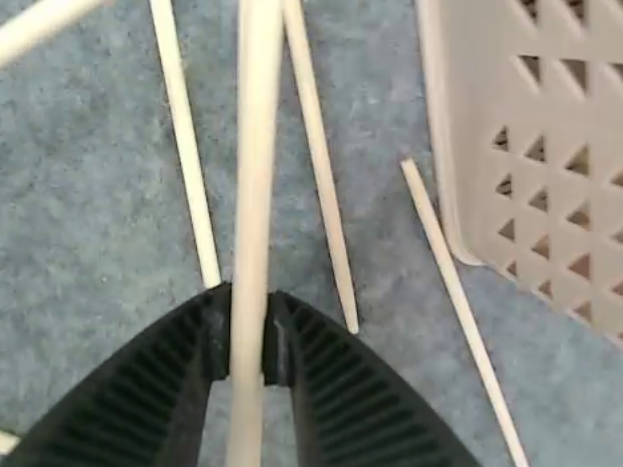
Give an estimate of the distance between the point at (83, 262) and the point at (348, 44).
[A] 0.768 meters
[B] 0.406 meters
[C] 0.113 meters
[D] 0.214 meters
C
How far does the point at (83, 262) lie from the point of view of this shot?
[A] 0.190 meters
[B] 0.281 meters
A
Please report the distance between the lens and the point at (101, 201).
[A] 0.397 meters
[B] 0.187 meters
B
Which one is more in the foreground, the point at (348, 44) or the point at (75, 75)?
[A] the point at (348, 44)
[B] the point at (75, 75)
B
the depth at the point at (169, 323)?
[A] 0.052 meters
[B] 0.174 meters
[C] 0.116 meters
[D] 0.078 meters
C
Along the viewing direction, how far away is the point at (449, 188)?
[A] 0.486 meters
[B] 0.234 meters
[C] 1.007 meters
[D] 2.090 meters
B
